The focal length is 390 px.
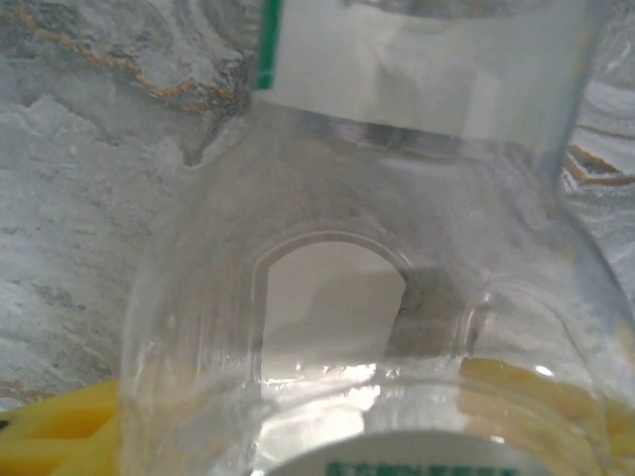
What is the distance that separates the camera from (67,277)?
0.082 meters

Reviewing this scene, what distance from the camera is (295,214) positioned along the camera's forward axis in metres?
0.081

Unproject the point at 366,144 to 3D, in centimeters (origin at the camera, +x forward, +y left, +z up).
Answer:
(7.8, -0.9, 1.9)

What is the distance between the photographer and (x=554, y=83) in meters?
0.080

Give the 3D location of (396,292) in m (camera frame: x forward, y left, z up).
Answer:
(0.088, -0.017, -0.012)

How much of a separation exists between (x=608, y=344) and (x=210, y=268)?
103 mm

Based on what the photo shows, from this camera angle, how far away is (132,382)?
79 millimetres

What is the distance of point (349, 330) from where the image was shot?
0.086m

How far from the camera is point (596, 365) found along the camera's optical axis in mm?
103

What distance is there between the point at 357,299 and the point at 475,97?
48mm

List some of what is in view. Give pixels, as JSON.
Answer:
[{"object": "clear bottle", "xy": [377, 258]}]

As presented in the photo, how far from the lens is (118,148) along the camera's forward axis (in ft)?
0.247

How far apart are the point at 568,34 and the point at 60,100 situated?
100 millimetres

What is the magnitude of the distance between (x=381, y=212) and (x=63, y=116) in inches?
2.55

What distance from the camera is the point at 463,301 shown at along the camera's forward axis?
0.092 meters
